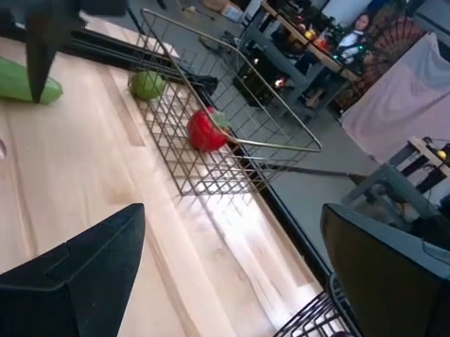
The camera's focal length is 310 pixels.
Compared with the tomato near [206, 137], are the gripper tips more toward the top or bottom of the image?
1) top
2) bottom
2)
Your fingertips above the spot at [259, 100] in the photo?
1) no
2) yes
1)
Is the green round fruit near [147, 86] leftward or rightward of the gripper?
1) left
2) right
1)
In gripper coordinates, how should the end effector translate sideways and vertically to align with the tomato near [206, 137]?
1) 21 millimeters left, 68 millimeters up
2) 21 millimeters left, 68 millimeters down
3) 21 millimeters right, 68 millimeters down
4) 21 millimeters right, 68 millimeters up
2)
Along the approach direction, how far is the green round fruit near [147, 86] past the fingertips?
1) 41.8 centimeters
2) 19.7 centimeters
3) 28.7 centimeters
1)
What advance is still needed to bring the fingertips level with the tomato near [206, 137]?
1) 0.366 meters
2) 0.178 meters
1)
